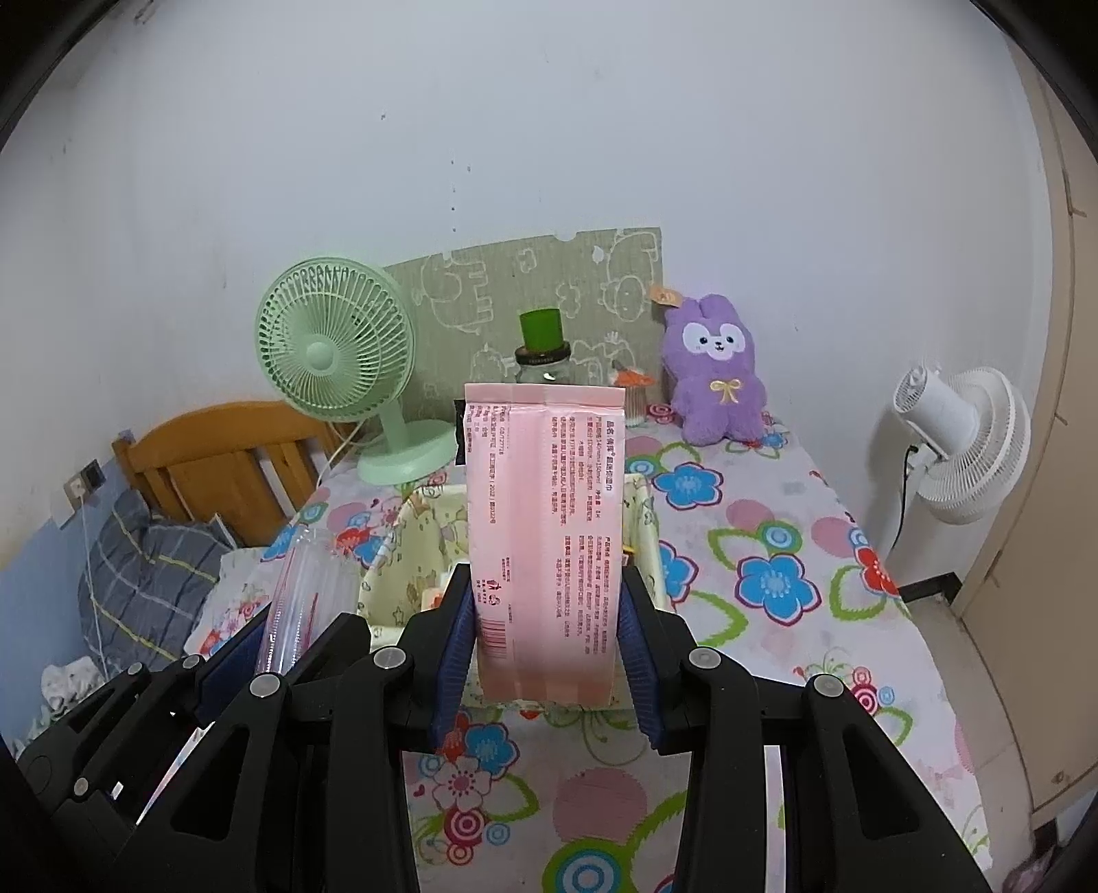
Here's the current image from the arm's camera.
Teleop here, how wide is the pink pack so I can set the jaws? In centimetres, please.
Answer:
3.7 centimeters
